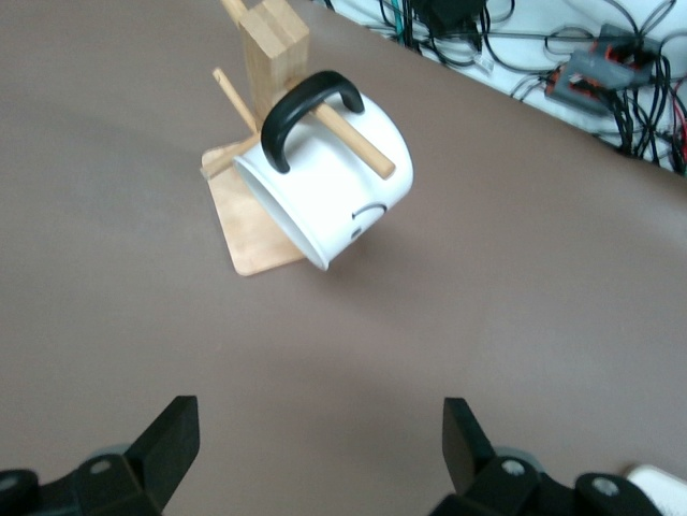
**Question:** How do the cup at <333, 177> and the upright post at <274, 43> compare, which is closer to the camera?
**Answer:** upright post

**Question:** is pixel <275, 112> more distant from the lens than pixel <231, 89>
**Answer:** No.

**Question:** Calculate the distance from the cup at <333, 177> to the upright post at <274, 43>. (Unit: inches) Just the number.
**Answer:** 3.0

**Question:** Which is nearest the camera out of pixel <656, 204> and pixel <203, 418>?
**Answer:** pixel <203, 418>

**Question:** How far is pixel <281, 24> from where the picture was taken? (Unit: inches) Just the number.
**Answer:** 7.8

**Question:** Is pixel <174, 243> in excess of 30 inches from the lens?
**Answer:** No.

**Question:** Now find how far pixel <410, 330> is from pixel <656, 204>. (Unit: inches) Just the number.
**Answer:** 16.3

